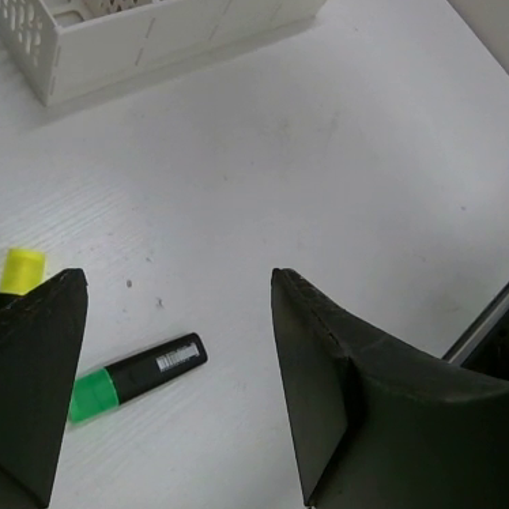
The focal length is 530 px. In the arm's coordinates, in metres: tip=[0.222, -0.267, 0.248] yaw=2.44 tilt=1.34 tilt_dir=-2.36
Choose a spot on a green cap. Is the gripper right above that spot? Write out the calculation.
Green cap: pixel (93, 396)
Going straight down, the gripper lands at: (68, 389)
Offset right in the image ~ 0.014 m
Offset up in the image ~ -0.006 m
Image right, in the arm's axes = (cos(yaw), sin(yaw)) = (cos(2.44), sin(2.44)) = (-0.764, 0.645)
Image up, in the arm's axes = (-sin(yaw), cos(yaw)) = (-0.645, -0.764)
Move = offset right * image right + offset up * image up = 0.014 * (-0.764, 0.645) + (-0.006) * (-0.645, -0.764) = (-0.007, 0.014) m
New position = tip + move = (0.222, -0.267) + (-0.007, 0.014) = (0.215, -0.253) m
Length of the move = sqrt((-0.007)**2 + 0.014**2) = 0.016 m
Lined up (within 0.02 m)? 0.016 < 0.02, so yes
